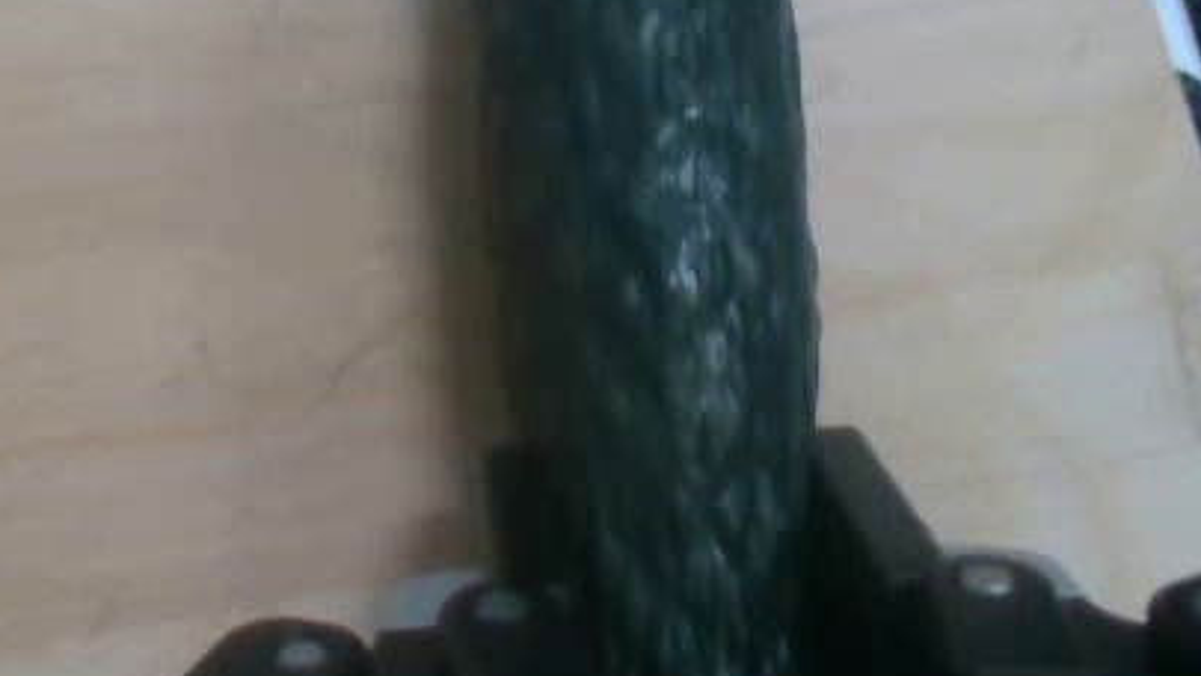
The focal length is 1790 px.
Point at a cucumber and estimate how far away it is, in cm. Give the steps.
Location: (647, 188)
Edges: (492, 188), (806, 169)
Size in pixels = sqrt((806 - 492)^2 + (188 - 169)^2) = 315 px
True size: about 3.2 cm
Depth = focal length * true size / size in pixels = 1790 * 3.2 / 315 = 18.2 cm
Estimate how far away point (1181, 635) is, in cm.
13.9
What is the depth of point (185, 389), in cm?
22.3
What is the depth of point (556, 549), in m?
0.171
